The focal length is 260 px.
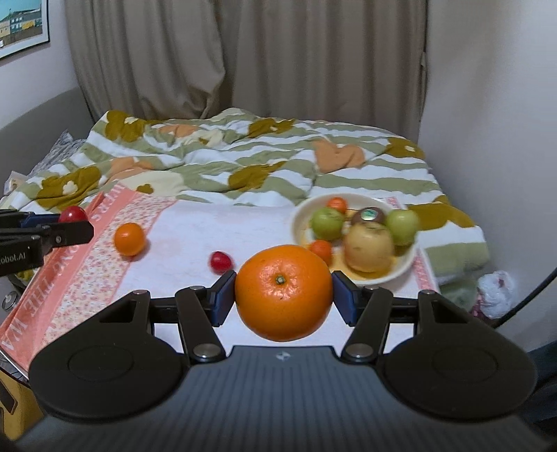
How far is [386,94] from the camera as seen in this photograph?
51.59 inches

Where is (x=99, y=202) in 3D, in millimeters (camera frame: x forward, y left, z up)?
(476, 406, 25)

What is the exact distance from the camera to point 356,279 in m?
0.339

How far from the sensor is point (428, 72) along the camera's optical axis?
105.0 centimetres

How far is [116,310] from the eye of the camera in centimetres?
7.2

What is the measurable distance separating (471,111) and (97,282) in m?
1.241

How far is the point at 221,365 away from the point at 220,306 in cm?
5.4

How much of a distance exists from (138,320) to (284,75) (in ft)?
4.862

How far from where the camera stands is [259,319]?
0.115 metres

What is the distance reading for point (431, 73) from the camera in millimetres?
1024

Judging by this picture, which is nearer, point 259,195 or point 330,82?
point 259,195

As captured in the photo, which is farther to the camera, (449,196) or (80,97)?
(80,97)

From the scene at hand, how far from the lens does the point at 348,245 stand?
13.45 inches

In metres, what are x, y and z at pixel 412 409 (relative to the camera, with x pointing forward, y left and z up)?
(0.035, -0.025, -0.038)

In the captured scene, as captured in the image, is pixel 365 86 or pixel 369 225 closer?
pixel 369 225

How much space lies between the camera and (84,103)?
1252 millimetres

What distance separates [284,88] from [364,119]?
50.6 cm
